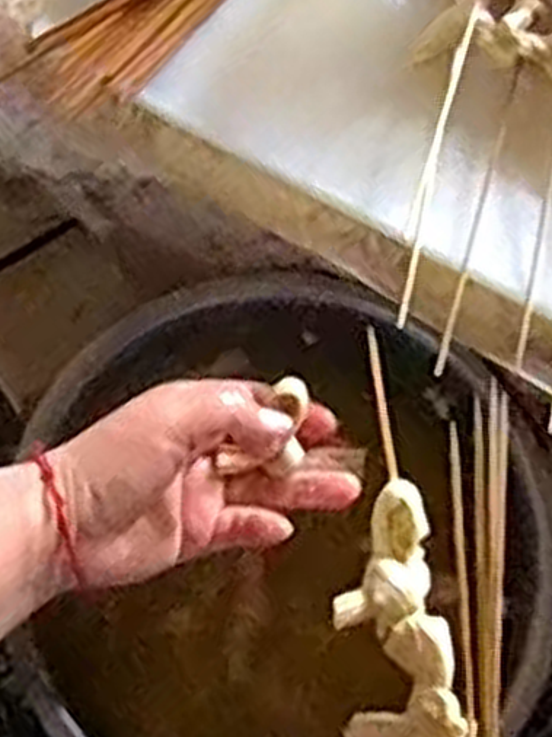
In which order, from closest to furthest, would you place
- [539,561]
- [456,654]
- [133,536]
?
1. [456,654]
2. [133,536]
3. [539,561]

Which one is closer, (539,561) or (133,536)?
(133,536)

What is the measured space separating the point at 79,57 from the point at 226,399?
6.93 inches

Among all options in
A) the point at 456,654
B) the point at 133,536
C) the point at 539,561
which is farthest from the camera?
the point at 539,561

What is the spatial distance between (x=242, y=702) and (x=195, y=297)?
20.2 cm

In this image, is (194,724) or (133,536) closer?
(133,536)

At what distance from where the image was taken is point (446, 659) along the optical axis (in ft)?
1.330

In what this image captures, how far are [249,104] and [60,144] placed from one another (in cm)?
13.3

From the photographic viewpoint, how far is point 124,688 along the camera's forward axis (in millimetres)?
615

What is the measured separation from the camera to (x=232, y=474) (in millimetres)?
520

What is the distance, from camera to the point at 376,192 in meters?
0.522

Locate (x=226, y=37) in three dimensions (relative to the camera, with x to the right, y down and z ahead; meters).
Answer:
(-0.024, -0.159, 0.544)

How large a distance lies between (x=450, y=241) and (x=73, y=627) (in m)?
0.279

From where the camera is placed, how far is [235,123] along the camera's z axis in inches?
20.82

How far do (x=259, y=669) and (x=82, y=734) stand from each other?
9.0cm

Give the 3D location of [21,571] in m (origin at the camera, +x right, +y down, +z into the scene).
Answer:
(-0.095, 0.073, 0.449)

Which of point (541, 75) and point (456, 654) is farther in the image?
point (541, 75)

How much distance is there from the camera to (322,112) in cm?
53.7

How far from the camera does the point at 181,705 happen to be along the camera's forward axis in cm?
61.0

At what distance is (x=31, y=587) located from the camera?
1.530 ft

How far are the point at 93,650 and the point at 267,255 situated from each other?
0.220 m

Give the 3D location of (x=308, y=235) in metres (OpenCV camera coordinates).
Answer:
(0.015, -0.062, 0.535)

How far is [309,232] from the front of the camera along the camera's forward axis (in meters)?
0.533
